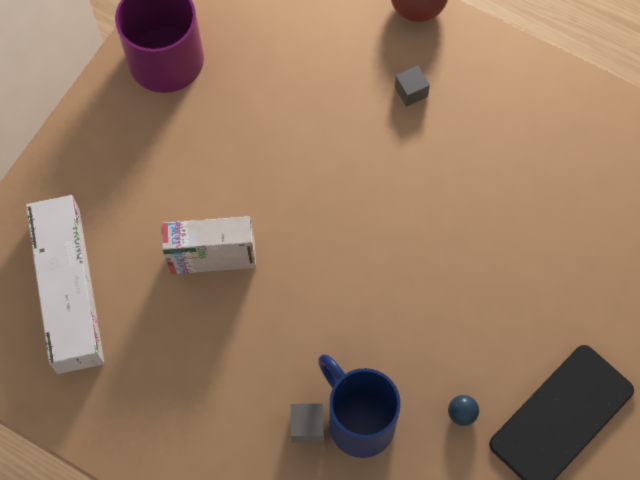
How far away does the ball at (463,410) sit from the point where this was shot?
1.18 m.

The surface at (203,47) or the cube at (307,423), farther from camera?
The surface at (203,47).

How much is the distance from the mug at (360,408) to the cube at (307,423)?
0.06 m.

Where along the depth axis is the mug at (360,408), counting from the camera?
1.21 m.

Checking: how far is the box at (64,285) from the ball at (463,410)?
0.42 m.

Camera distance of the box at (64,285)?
1.22 m.

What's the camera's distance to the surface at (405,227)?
1.29 m.

